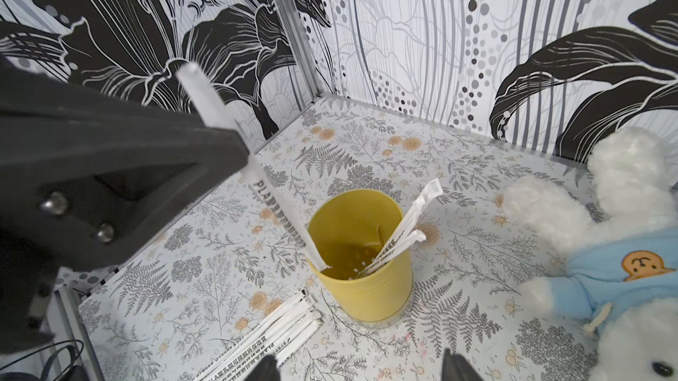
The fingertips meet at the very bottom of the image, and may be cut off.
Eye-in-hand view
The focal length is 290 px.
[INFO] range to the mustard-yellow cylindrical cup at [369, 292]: 295 millimetres
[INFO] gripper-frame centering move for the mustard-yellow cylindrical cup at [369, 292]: 6 millimetres to the right, 117 millimetres down
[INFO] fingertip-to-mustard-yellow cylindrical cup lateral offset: 6 millimetres to the right
